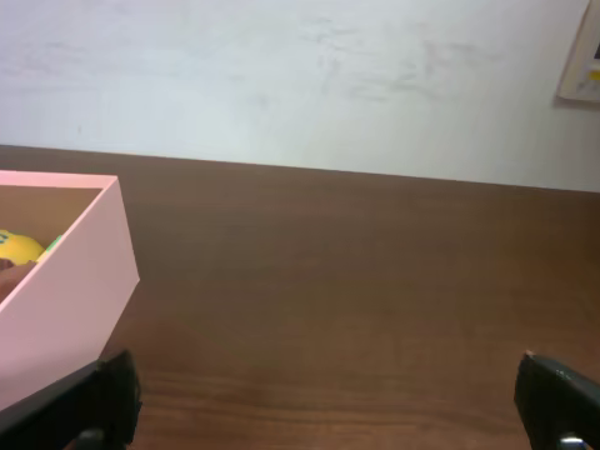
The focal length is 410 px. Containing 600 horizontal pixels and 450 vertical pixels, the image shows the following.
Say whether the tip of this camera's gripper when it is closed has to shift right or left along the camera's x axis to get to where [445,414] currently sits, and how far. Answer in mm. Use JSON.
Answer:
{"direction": "right", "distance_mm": 93}

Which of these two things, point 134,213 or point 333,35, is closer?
point 134,213

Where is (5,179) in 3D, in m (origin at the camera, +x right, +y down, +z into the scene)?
(-0.229, -0.036, 0.333)

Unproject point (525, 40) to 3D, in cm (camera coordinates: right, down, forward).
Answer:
(29.3, -24.0, 50.1)

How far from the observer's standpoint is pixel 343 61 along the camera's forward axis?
540mm

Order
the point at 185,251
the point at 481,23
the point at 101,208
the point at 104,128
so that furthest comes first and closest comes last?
the point at 104,128 → the point at 481,23 → the point at 185,251 → the point at 101,208

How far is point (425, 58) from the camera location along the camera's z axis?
0.526 metres

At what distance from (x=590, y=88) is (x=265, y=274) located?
502 mm

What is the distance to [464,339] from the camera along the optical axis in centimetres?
33.0

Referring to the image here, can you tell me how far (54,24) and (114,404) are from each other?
0.612 meters

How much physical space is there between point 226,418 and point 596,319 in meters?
0.340

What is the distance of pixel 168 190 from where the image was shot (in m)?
0.534

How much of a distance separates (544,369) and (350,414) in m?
0.212

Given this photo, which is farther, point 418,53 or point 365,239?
point 418,53

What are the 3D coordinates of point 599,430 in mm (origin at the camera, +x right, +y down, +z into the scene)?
(51, 35, 65)

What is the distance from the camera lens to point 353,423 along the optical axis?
0.264 m

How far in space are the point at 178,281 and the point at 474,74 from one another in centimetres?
45.7

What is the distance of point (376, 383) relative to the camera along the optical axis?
291mm

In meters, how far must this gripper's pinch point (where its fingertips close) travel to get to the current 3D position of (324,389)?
0.209

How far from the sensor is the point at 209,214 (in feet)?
1.605

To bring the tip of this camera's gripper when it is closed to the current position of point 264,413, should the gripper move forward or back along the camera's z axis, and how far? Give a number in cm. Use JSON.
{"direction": "forward", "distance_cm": 17.5}

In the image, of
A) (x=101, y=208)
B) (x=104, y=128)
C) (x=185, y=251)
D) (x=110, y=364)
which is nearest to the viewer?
(x=110, y=364)

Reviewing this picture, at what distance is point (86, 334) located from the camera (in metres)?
0.288

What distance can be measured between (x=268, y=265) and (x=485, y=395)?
0.224 meters

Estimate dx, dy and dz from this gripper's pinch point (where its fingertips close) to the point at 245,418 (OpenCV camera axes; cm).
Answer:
(-4.2, 9.1, 17.2)

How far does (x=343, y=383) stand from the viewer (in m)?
0.291

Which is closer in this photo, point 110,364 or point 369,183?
point 110,364
